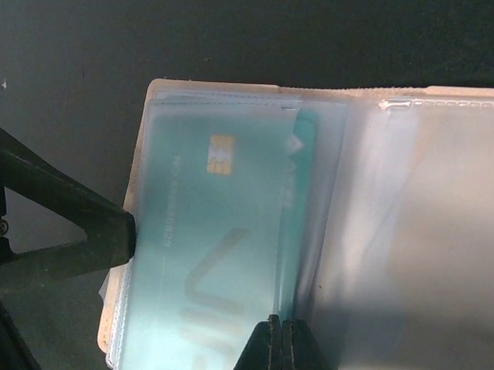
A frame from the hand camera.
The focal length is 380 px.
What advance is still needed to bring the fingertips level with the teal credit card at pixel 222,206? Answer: around 2.2 cm
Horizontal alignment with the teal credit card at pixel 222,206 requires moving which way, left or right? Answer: left
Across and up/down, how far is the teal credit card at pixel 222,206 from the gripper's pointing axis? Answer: left by 1.6 cm, up by 2.8 cm
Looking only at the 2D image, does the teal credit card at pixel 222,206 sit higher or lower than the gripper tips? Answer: higher
